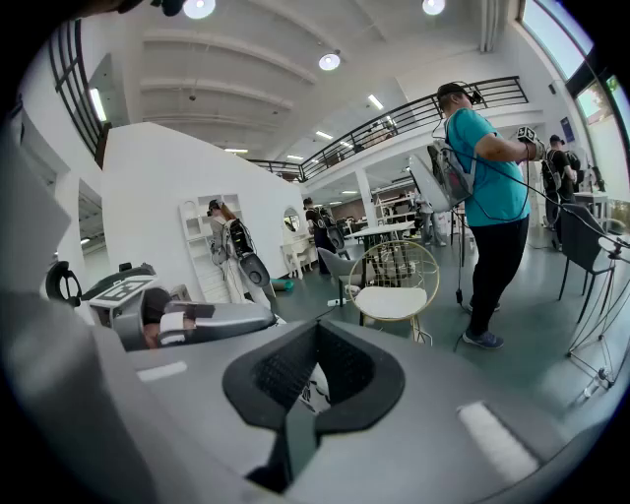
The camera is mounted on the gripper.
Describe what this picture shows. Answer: A fisheye view of a bright, high-ceilinged room with an upper railing, where several people wearing backpack-like gear stand among chairs and tables, with grey and black gripper parts in the foreground.
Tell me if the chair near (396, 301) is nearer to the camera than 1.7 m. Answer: yep
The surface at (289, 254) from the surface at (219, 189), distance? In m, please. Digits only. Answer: 1.69
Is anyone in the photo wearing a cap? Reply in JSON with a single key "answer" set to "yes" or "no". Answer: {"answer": "yes"}
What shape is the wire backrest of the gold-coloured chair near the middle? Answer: Rounded, like a circle or oval
